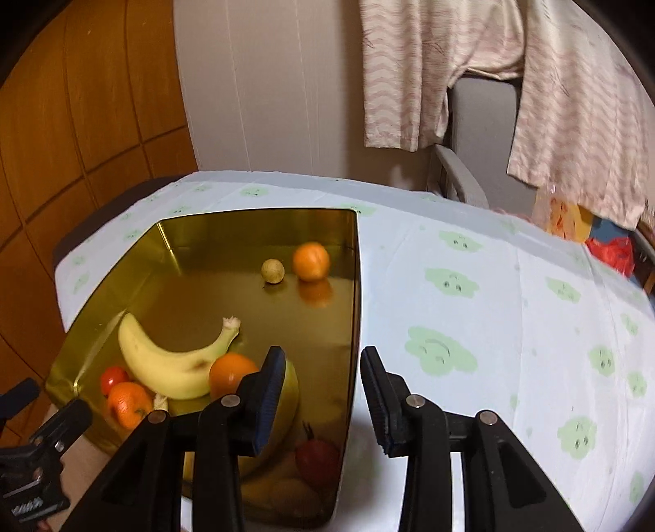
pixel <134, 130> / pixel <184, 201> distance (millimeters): 983
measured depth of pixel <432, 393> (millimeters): 168
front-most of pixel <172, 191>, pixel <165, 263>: pixel <165, 263>
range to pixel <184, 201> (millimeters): 494
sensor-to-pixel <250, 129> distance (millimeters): 1174
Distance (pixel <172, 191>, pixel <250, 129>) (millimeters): 860
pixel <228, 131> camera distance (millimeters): 1209
